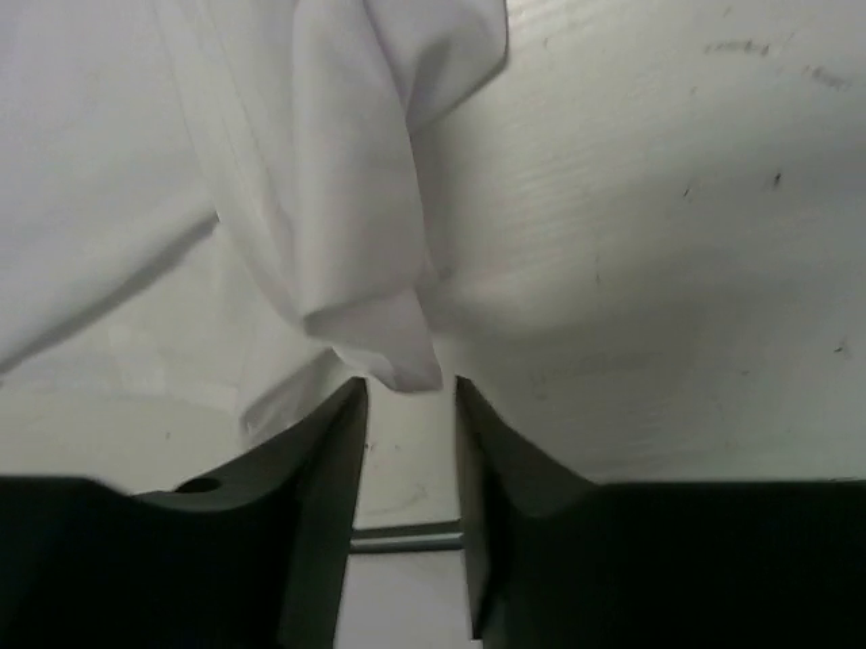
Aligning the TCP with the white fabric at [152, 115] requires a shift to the left.
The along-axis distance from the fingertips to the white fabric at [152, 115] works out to 0.093 metres.
